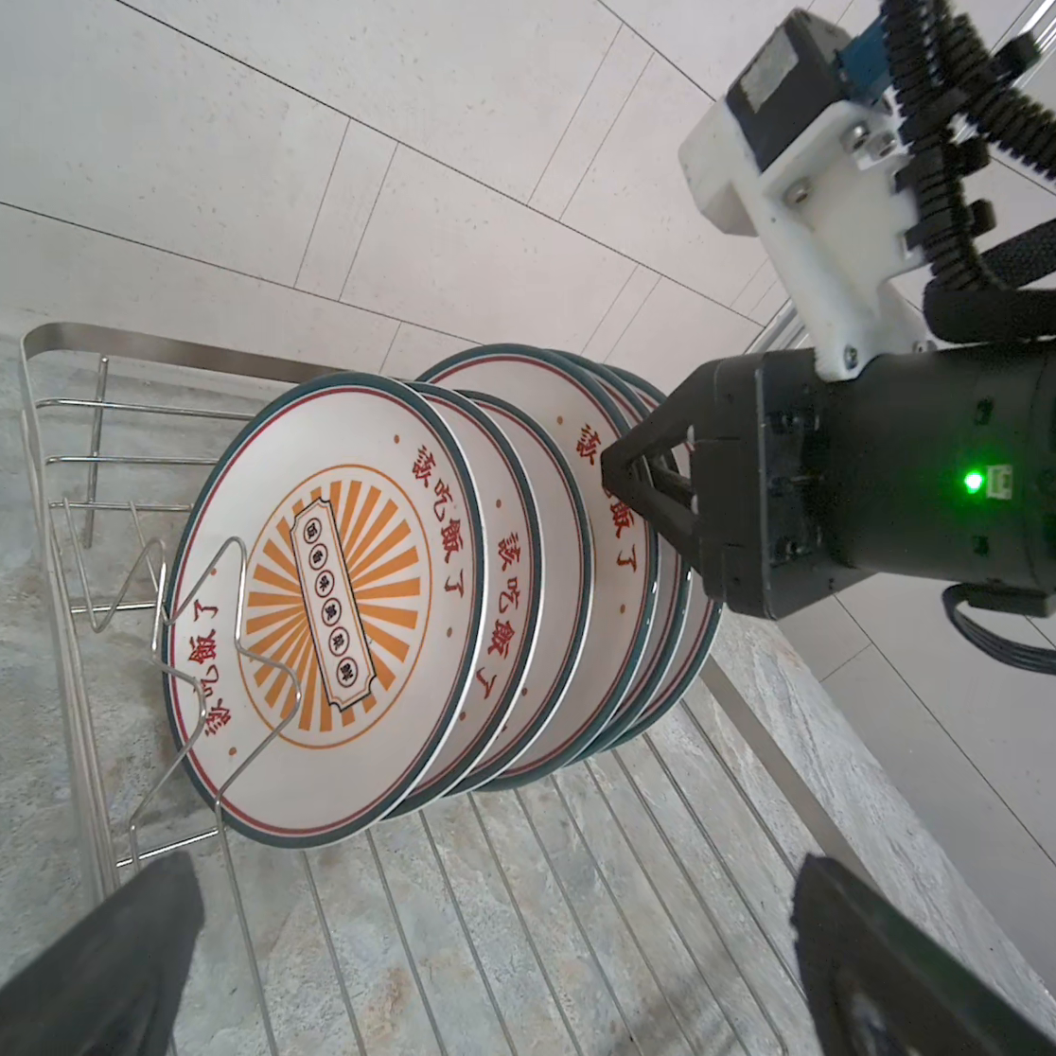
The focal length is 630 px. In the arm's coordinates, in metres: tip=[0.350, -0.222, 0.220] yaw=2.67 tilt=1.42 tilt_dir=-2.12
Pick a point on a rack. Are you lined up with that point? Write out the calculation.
Rack: pixel (554, 916)
Where the gripper would land if lowered straight down: below the picture
Offset right in the picture ~ 0.155 m
Offset up in the picture ~ 0.110 m
Picture right, in the arm's axes = (cos(yaw), sin(yaw)) = (cos(2.67), sin(2.67)) = (-0.891, 0.454)
Picture up, in the arm's axes = (-sin(yaw), cos(yaw)) = (-0.454, -0.891)
Move = offset right * picture right + offset up * picture up = 0.155 * (-0.891, 0.454) + 0.110 * (-0.454, -0.891) = (-0.188, -0.028) m
New position = tip + move = (0.350, -0.222) + (-0.188, -0.028) = (0.162, -0.250) m
Distance to move = sqrt((-0.188)**2 + (-0.028)**2) = 0.190 m
Lined up (within 0.02 m)? 0.190 >= 0.02, so no
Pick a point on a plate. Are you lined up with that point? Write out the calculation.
Plate: pixel (340, 482)
Where the gripper would land if lowered straight down: below the picture
Offset right in the picture ~ -0.031 m
Offset up in the picture ~ 0.193 m
Picture right, in the arm's axes = (cos(yaw), sin(yaw)) = (cos(2.67), sin(2.67)) = (-0.891, 0.454)
Picture up, in the arm's axes = (-sin(yaw), cos(yaw)) = (-0.454, -0.891)
Move = offset right * picture right + offset up * picture up = -0.031 * (-0.891, 0.454) + 0.193 * (-0.454, -0.891) = (-0.060, -0.186) m
New position = tip + move = (0.350, -0.222) + (-0.060, -0.186) = (0.290, -0.408) m
Distance to move = sqrt((-0.060)**2 + (-0.186)**2) = 0.195 m
Lined up (within 0.02 m)? 0.195 >= 0.02, so no
